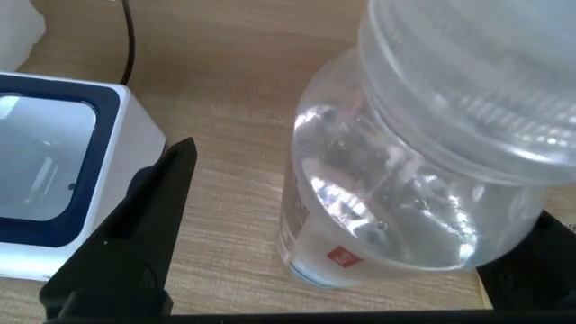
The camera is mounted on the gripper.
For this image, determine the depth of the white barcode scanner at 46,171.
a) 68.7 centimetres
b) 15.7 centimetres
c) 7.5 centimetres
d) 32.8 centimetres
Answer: b) 15.7 centimetres
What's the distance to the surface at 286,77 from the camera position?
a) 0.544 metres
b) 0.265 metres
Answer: b) 0.265 metres
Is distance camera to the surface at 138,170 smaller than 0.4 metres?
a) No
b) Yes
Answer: b) Yes
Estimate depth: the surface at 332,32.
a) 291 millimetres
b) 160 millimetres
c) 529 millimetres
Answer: a) 291 millimetres
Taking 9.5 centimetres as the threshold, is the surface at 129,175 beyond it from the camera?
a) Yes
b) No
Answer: a) Yes
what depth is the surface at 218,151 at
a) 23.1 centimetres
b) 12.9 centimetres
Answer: a) 23.1 centimetres
